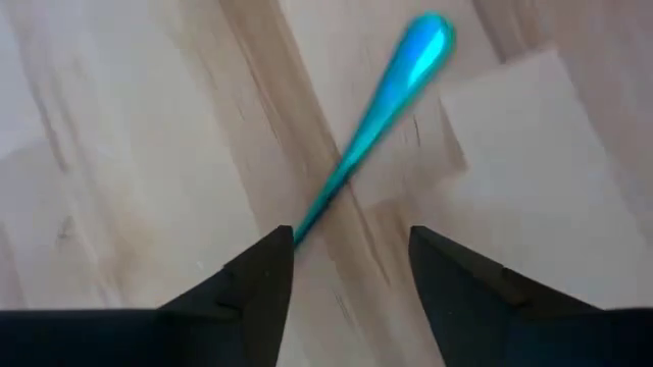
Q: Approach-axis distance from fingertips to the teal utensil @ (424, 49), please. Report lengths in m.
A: 0.041
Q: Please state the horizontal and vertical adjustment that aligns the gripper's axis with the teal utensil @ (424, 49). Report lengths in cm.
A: right: 2.8, up: 6.0
